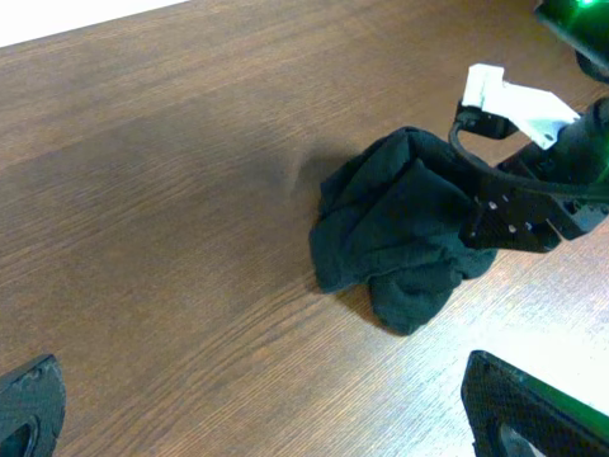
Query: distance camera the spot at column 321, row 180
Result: 45.7 cm.
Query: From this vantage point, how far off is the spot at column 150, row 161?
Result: 40.1 cm.
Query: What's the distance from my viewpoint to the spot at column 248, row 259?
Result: 38.7 cm.
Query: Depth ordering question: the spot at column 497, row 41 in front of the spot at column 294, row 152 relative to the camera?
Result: No.
